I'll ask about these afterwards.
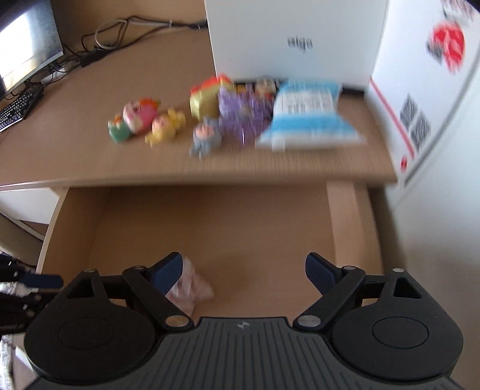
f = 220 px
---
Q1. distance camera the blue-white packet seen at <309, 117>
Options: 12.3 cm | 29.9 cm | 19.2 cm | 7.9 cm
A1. 19.2 cm

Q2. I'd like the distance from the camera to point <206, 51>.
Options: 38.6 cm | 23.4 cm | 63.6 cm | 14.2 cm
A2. 38.6 cm

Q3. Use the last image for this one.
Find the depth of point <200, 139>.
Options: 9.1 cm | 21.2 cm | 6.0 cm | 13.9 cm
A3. 21.2 cm

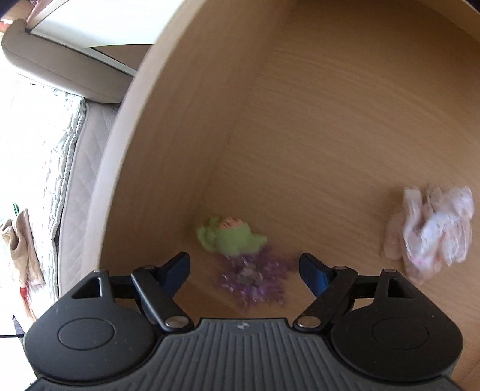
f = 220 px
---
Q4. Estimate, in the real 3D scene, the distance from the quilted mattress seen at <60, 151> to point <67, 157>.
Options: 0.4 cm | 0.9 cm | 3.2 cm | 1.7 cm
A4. 3.2 cm

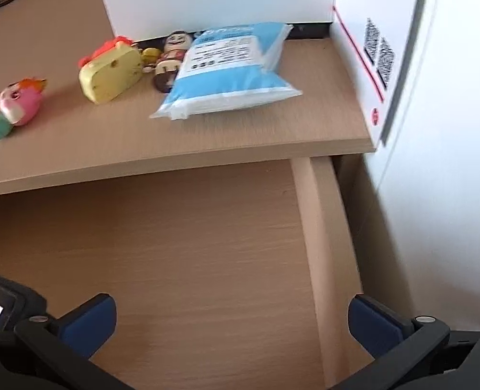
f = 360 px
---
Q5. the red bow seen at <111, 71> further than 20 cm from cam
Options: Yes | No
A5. Yes

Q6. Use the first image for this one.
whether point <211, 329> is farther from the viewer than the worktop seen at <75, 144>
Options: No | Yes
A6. No

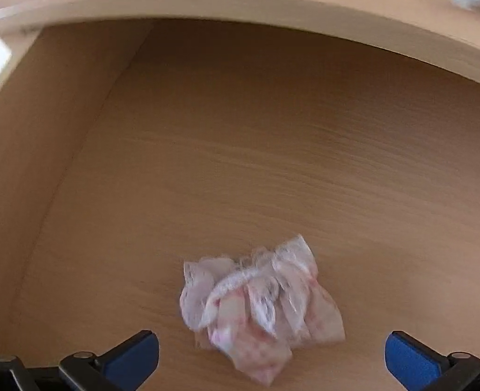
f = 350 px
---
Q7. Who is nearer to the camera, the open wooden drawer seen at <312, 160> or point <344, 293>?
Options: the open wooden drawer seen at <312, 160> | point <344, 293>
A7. point <344, 293>

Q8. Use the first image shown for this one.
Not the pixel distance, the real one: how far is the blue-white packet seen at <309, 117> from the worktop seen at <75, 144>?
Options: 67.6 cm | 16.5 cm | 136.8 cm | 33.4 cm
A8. 33.4 cm

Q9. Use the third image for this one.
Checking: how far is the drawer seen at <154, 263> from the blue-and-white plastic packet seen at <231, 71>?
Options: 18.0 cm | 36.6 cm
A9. 18.0 cm

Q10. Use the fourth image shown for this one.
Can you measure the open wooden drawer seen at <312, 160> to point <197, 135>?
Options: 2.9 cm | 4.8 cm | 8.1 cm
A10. 8.1 cm

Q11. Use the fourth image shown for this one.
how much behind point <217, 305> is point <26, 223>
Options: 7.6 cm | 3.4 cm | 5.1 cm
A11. 5.1 cm

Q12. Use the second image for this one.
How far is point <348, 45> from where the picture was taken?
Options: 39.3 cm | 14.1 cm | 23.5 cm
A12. 14.1 cm

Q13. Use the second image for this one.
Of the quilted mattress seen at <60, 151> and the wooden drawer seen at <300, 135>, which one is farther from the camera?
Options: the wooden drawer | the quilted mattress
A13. the quilted mattress

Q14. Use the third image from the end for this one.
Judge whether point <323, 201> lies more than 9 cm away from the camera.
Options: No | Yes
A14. Yes

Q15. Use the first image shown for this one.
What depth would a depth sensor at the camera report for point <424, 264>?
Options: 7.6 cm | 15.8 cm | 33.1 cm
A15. 15.8 cm

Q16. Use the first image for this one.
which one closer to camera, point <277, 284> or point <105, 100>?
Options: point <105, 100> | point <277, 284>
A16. point <277, 284>

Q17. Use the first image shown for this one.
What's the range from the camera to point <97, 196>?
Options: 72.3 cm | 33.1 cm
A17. 33.1 cm

